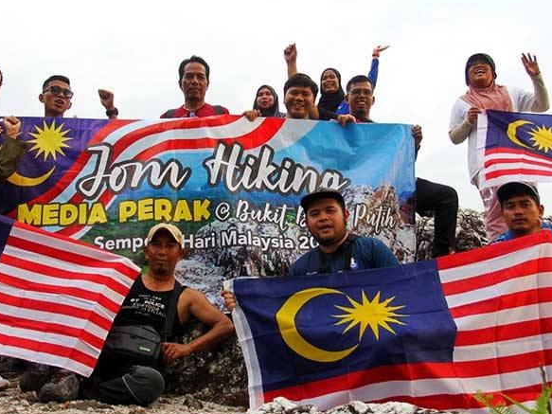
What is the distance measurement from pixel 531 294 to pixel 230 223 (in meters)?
3.10

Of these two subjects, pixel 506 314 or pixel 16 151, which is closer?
pixel 506 314

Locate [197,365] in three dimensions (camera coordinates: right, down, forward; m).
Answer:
(-0.72, 1.44, 5.99)

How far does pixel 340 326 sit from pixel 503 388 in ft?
3.66

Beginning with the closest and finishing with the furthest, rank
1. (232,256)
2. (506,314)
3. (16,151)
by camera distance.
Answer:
(506,314) < (16,151) < (232,256)

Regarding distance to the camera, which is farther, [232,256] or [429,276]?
[232,256]

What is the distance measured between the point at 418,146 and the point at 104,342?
13.1ft

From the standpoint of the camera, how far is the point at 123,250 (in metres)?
6.53

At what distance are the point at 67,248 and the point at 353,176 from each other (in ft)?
10.1

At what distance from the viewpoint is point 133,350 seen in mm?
5305

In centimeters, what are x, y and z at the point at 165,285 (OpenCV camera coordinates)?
(-98, 69, 575)

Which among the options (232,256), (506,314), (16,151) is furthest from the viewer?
(232,256)

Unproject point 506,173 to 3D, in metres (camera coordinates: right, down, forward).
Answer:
(2.20, -0.32, 6.40)

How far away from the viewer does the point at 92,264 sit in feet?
18.5

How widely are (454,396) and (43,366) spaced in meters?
3.44

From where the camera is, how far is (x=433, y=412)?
3.06 metres

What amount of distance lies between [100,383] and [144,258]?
5.35 ft

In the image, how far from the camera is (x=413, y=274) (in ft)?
16.1

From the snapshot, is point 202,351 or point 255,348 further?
point 202,351

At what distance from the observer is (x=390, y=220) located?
6948mm

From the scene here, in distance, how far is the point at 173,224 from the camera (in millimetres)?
6663

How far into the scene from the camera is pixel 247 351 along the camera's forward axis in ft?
16.0

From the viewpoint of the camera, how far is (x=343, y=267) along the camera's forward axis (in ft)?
17.2
